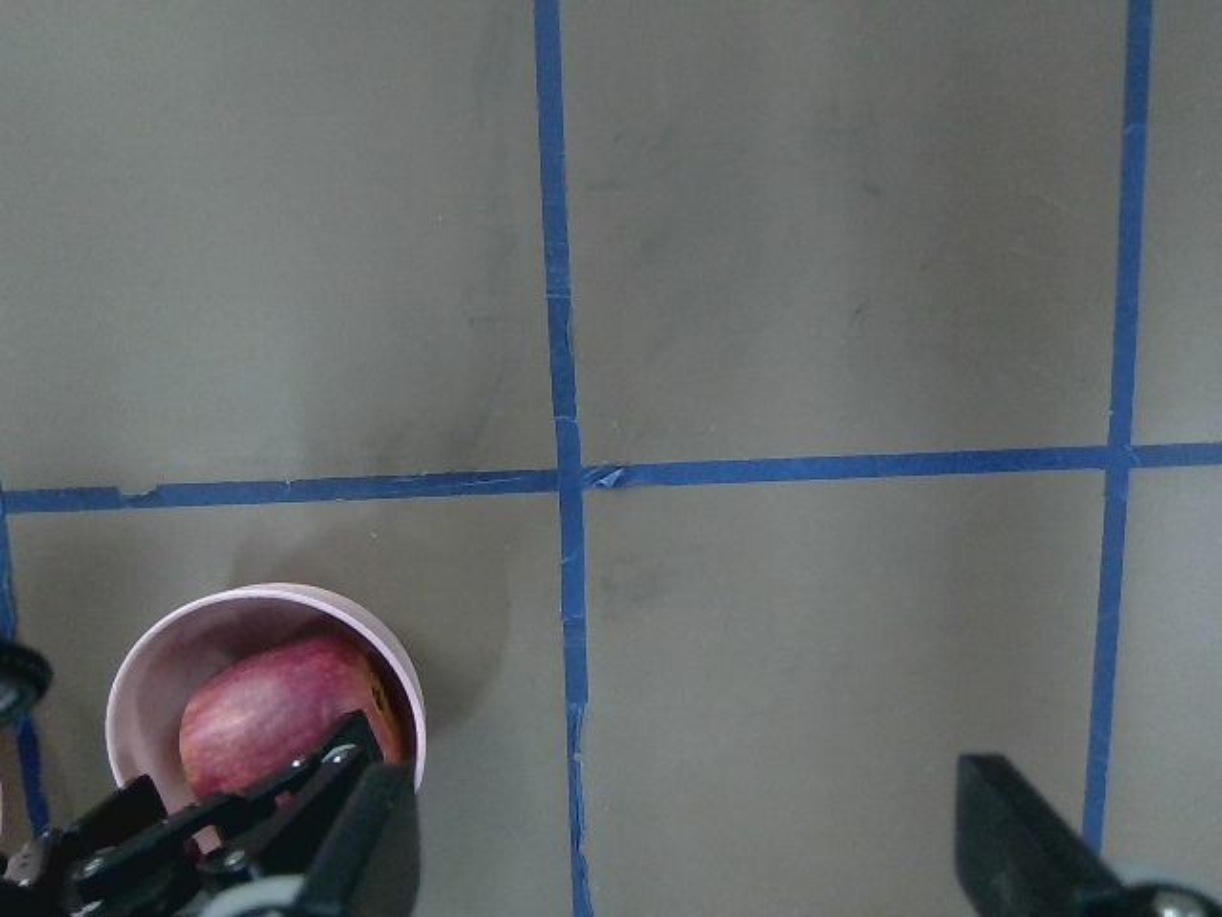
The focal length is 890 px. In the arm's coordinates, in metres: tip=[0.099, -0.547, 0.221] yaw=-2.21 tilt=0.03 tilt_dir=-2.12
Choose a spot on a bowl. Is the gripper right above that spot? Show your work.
Bowl: at (172, 642)
Spot straight below the gripper: (631, 546)
Offset right in the image ≈ -0.178 m
Offset up in the image ≈ -0.026 m
Image right, in the arm's axes = (cos(yaw), sin(yaw)) = (cos(-2.21), sin(-2.21)) = (-0.597, -0.803)
Image up, in the arm's axes = (-sin(yaw), cos(yaw)) = (0.803, -0.597)
Move = offset right × image right + offset up × image up = -0.178 × (-0.597, -0.803) + (-0.026) × (0.803, -0.597) = (0.085, 0.158) m
Target = tip + move = (0.099, -0.547) + (0.085, 0.158) = (0.184, -0.389) m
Distance to move = √(0.085² + 0.158²) = 0.179 m
Lined up (within 0.02 m)? 0.179 ≥ 0.02, so no
